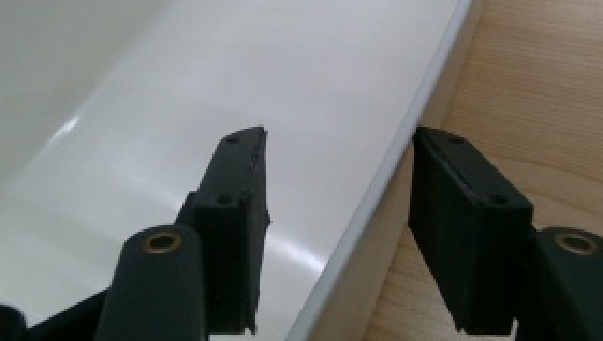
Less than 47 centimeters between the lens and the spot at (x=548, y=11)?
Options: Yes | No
Yes
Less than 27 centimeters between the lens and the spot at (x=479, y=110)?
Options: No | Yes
Yes
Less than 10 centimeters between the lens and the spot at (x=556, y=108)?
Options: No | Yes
No
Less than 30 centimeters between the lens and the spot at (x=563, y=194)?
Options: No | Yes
Yes
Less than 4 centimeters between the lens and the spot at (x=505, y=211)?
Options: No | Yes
No
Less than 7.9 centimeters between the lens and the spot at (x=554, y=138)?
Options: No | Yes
No
